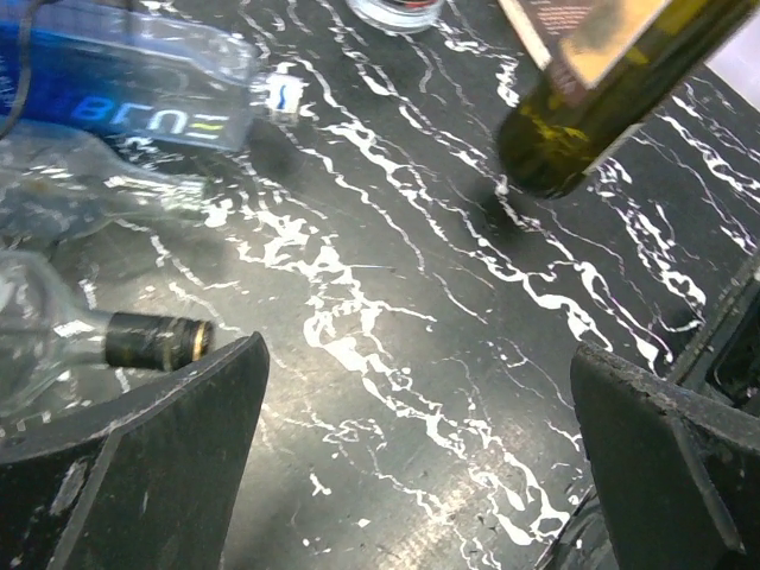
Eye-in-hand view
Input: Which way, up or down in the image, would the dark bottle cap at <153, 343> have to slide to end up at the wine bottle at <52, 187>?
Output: up
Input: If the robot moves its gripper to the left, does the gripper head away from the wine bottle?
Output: no
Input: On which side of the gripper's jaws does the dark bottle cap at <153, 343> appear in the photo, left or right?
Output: left
